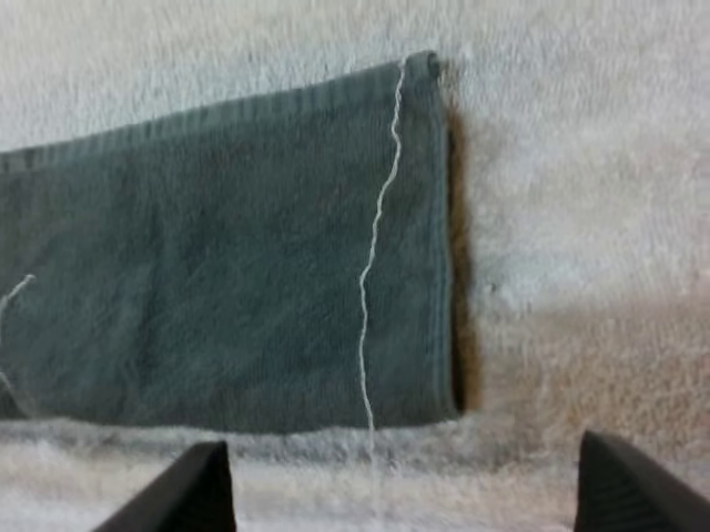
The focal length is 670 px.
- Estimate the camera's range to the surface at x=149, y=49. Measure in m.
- around 0.331 m
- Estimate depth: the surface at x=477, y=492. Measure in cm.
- around 23.6 cm
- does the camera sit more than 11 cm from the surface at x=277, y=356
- yes
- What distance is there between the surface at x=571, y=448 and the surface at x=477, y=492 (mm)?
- around 36 mm
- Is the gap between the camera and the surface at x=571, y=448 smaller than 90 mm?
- no
